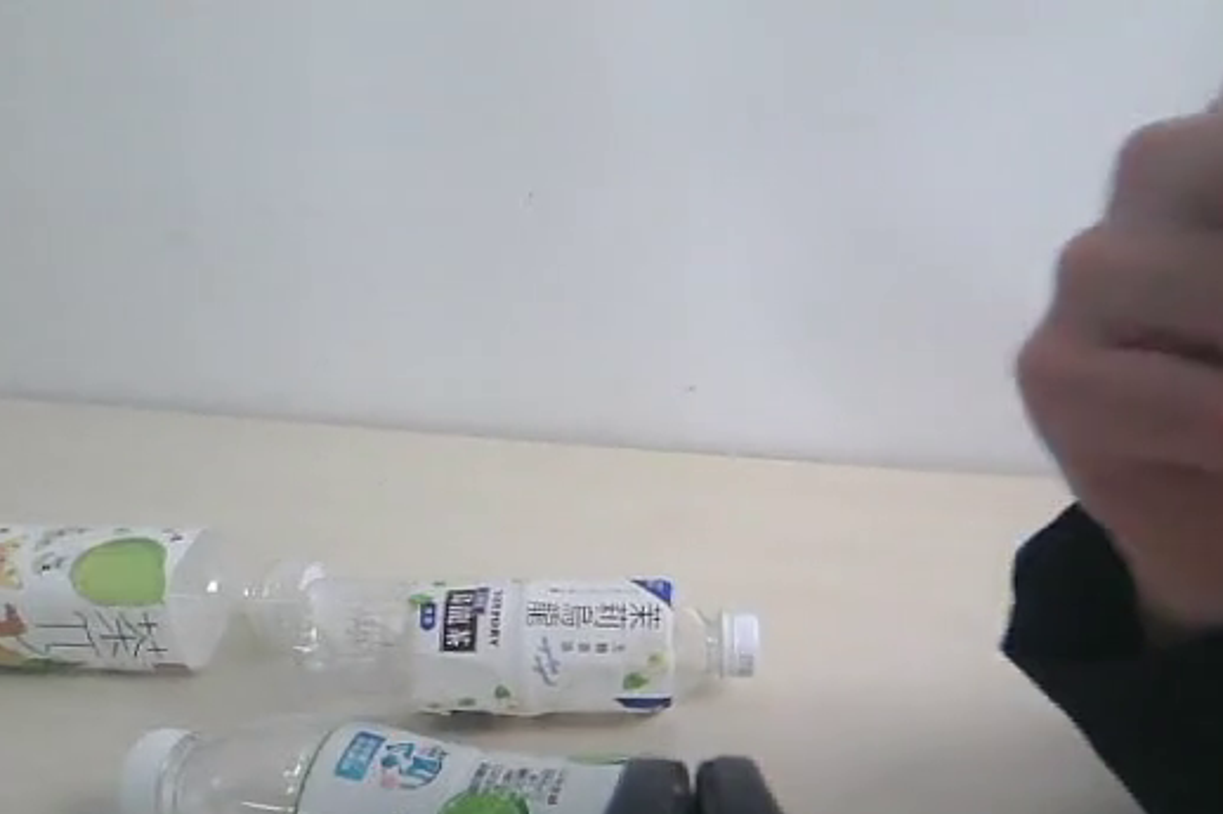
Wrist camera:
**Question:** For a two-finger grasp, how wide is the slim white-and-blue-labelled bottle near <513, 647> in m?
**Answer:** ~0.061 meters.

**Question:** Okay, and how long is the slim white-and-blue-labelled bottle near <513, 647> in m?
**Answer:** ~0.248 meters.

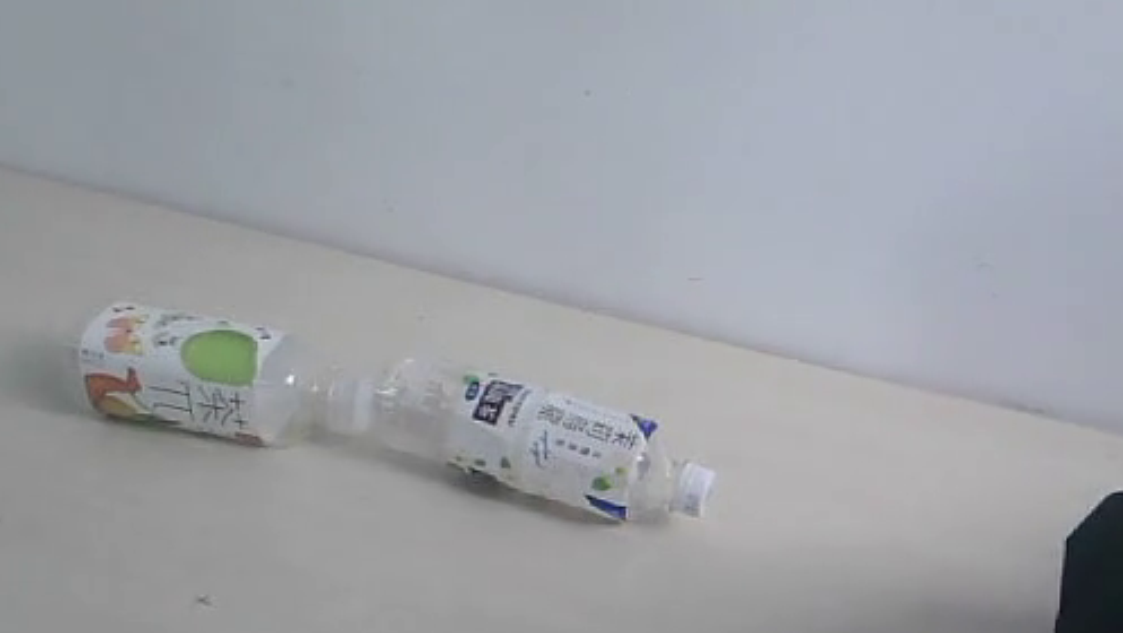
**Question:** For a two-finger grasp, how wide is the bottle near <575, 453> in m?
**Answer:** ~0.060 meters.

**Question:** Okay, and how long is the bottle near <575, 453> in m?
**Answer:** ~0.241 meters.

